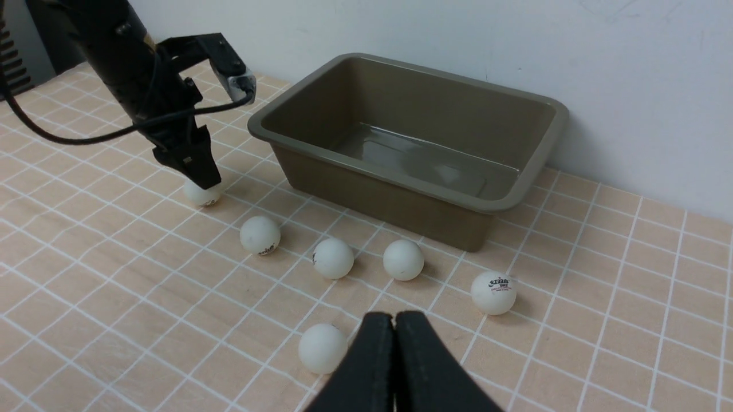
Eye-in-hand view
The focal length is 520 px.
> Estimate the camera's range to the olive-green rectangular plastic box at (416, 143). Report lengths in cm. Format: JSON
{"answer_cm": 69.2}
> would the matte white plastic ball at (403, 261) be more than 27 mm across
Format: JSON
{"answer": true}
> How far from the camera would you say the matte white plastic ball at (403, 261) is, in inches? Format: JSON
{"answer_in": 19.2}
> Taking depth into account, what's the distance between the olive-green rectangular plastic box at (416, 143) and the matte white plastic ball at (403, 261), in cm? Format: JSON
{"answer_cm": 24.9}
